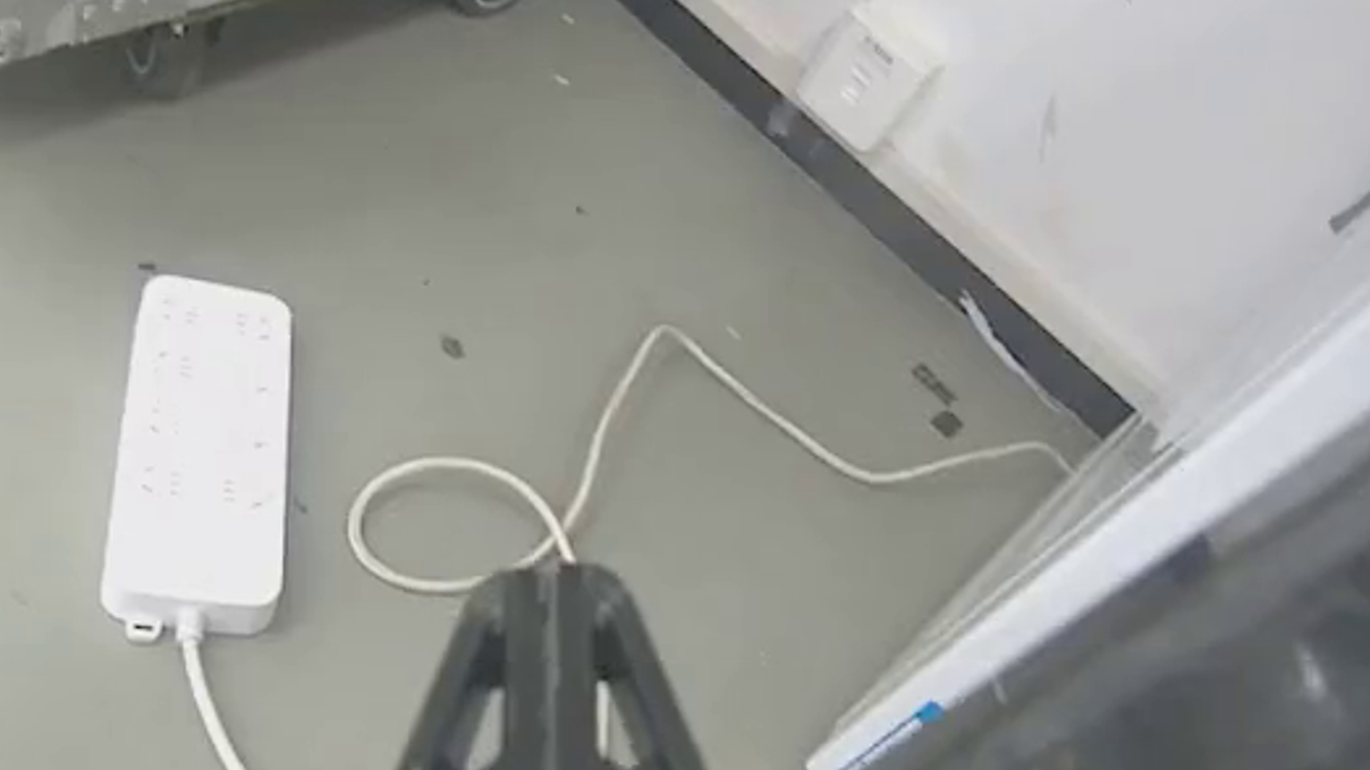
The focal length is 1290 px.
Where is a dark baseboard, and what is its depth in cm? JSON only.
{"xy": [674, 27], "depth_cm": 127.0}
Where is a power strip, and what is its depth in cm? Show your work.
Location: (197, 472)
Endpoints: (119, 453), (285, 473)
Span in pixels = sqrt((285 - 119)**2 + (473 - 453)**2) = 167 px
Physical span ~ 9.5 cm
Distance = focal length * physical span / span in pixels = 1290 * 9.5 / 167 = 73.4 cm
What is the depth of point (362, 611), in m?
0.769
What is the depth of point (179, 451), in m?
0.759
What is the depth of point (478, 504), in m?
0.846
